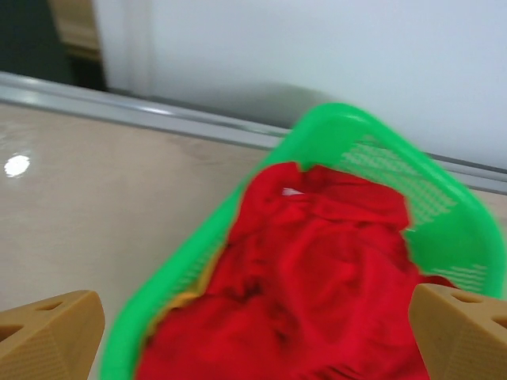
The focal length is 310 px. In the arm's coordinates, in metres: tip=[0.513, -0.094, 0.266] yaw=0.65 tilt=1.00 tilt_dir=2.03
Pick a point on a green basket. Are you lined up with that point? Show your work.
Green basket: pixel (455, 241)
Where the gripper would land, going straight down: (190, 337)
Offset right in the image ≈ 0.301 m
Offset up in the image ≈ 0.110 m
Image right, in the arm's axes = (cos(yaw), sin(yaw)) = (cos(0.65), sin(0.65)) = (0.796, 0.605)
Image up, in the arm's axes = (-sin(yaw), cos(yaw)) = (-0.605, 0.796)
Move = offset right × image right + offset up × image up = 0.301 × (0.796, 0.605) + 0.110 × (-0.605, 0.796) = (0.173, 0.270) m
Target = tip + move = (0.513, -0.094) + (0.173, 0.270) = (0.686, 0.176) m
Length of the move = √(0.173² + 0.270²) = 0.321 m
Lined up (within 0.02 m)? 0.321 ≥ 0.02, so no
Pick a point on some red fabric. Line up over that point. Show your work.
Red fabric: pixel (305, 300)
Where the gripper would land, going straight down: (190, 337)
Offset right in the image ≈ 0.079 m
Offset up in the image ≈ 0.024 m
Image right, in the arm's axes = (cos(yaw), sin(yaw)) = (cos(0.65), sin(0.65)) = (0.796, 0.605)
Image up, in the arm's axes = (-sin(yaw), cos(yaw)) = (-0.605, 0.796)
Move = offset right × image right + offset up × image up = 0.079 × (0.796, 0.605) + 0.024 × (-0.605, 0.796) = (0.048, 0.067) m
Target = tip + move = (0.513, -0.094) + (0.048, 0.067) = (0.561, -0.027) m
Length of the move = √(0.048² + 0.067²) = 0.082 m
Lined up to begin with (within 0.02 m)? 0.082 ≥ 0.02, so no
